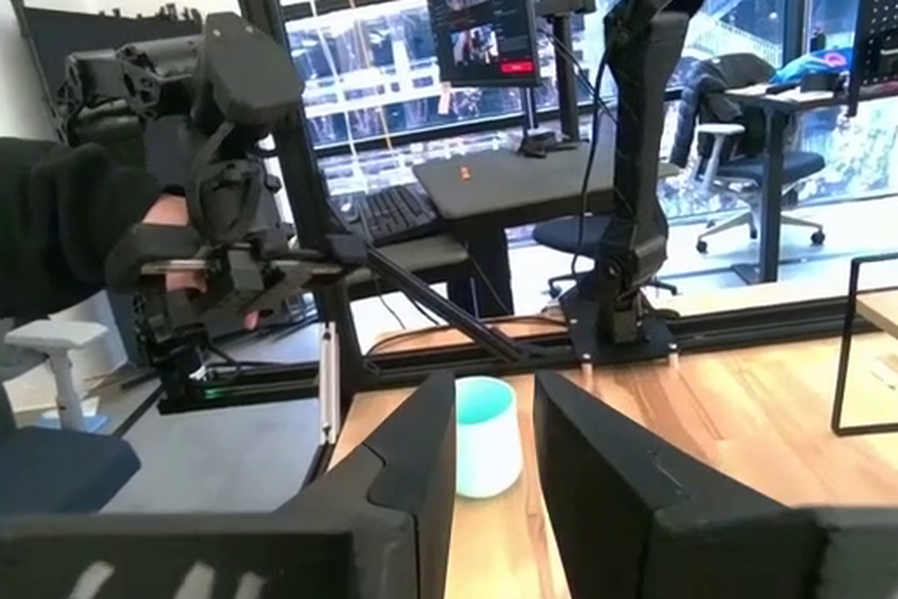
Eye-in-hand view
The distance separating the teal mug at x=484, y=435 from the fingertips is 16.4in.
